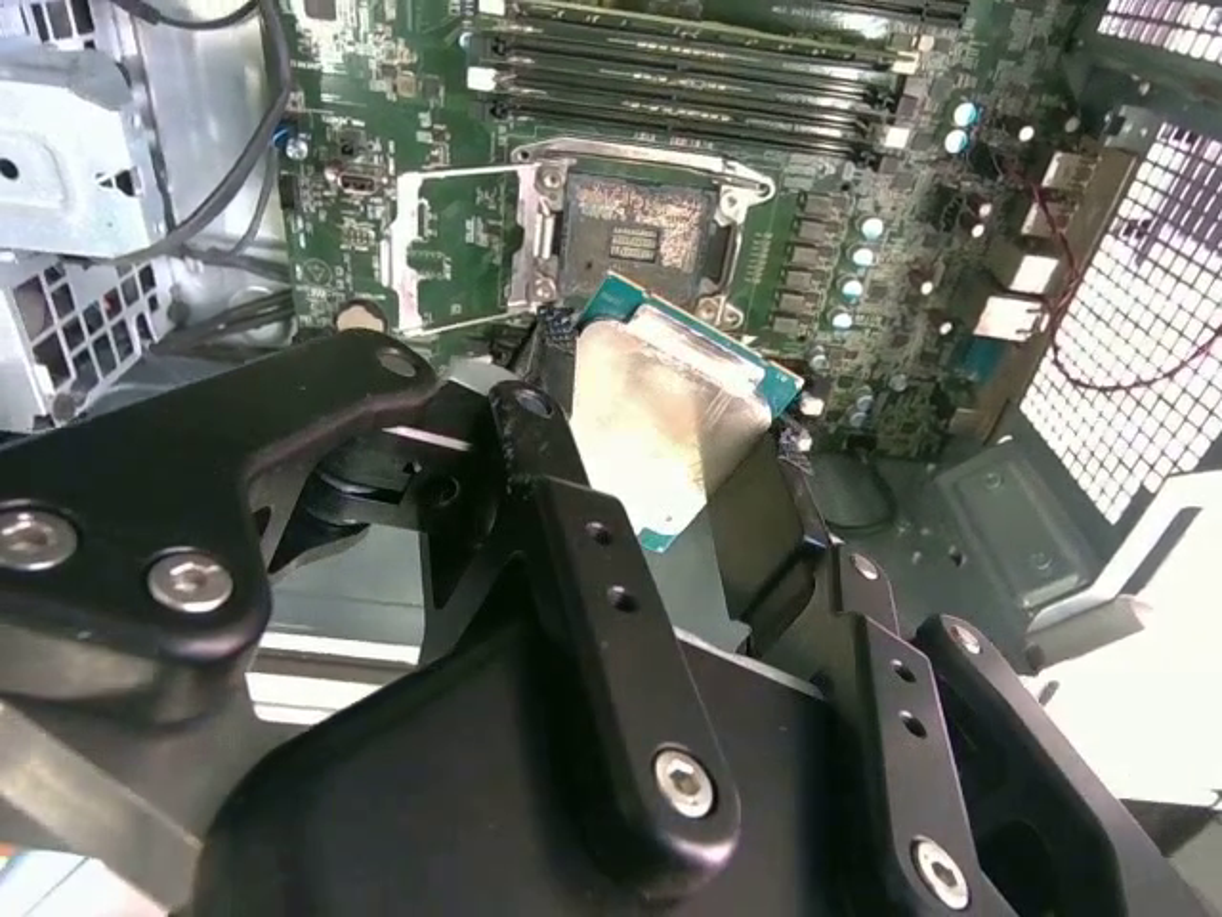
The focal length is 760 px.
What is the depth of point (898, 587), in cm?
30.1
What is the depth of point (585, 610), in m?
0.074
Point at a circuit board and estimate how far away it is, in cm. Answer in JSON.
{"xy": [783, 163], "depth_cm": 29.0}
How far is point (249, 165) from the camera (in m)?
0.258
